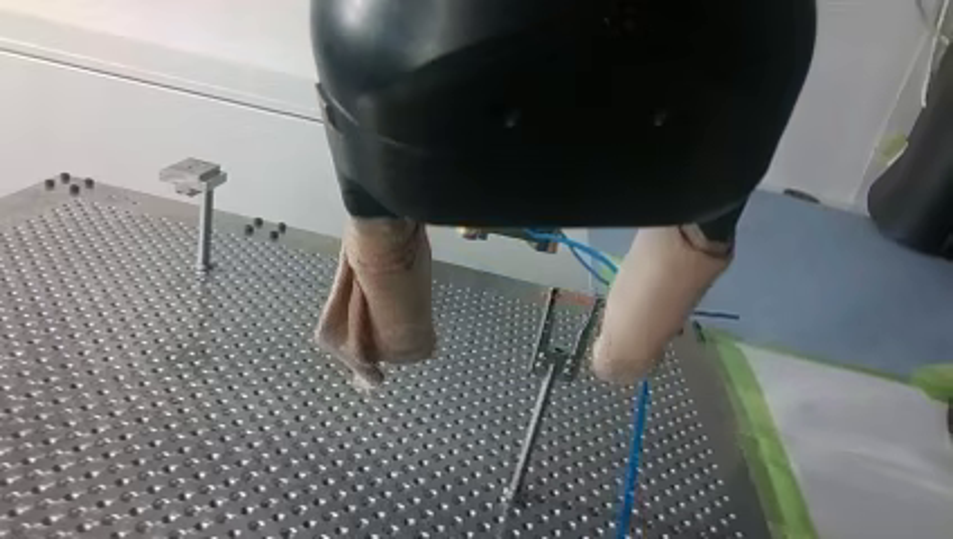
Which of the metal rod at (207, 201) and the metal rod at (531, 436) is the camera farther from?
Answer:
the metal rod at (207, 201)
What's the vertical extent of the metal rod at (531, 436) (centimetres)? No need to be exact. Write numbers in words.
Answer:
eleven centimetres
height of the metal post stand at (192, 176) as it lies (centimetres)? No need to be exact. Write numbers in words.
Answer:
eleven centimetres
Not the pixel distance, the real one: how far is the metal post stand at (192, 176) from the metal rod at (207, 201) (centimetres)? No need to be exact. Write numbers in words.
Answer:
six centimetres
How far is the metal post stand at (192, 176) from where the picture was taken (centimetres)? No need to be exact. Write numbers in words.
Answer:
sixty-two centimetres
